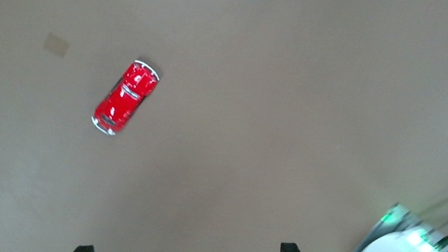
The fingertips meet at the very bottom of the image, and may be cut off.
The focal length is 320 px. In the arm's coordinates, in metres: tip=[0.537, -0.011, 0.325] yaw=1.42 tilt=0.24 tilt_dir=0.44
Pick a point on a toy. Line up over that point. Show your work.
Toy: at (126, 96)
Where the gripper would land: (171, 110)
Gap right in the picture ~ -0.061 m
Gap up in the picture ~ 0.030 m
Picture right, in the arm's axes = (cos(yaw), sin(yaw)) = (cos(1.42), sin(1.42)) = (0.150, 0.989)
Picture up, in the arm's axes = (-sin(yaw), cos(yaw)) = (-0.989, 0.150)
Move = gap right * picture right + gap up * picture up = -0.061 * (0.150, 0.989) + 0.030 * (-0.989, 0.150) = (-0.039, -0.056) m
New position = tip + move = (0.537, -0.011) + (-0.039, -0.056) = (0.498, -0.067) m
Distance to move = sqrt((-0.039)**2 + (-0.056)**2) = 0.068 m
Lined up already (within 0.02 m)? 0.068 >= 0.02, so no
